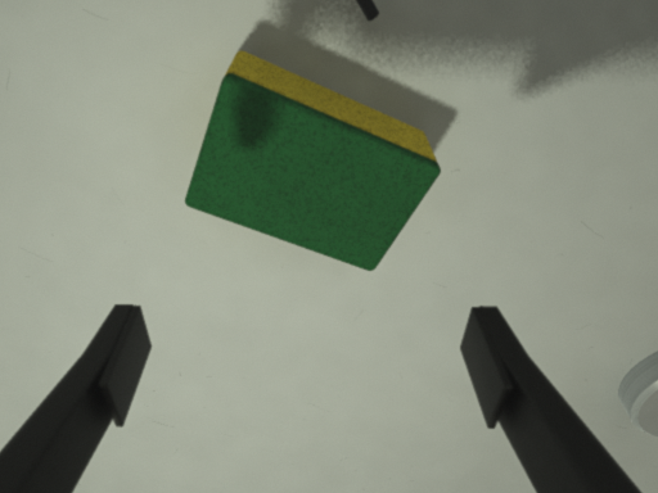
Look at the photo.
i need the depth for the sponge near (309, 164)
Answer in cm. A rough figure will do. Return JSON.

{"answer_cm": 19}

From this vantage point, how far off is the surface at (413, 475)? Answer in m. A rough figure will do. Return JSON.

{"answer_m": 0.41}

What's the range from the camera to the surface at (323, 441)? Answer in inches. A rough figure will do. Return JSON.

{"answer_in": 15}

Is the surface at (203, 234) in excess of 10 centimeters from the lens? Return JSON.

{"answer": true}

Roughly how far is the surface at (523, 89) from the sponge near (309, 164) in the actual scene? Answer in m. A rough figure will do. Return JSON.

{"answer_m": 0.10}

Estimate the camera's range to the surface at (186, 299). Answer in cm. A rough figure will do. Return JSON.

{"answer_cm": 28}

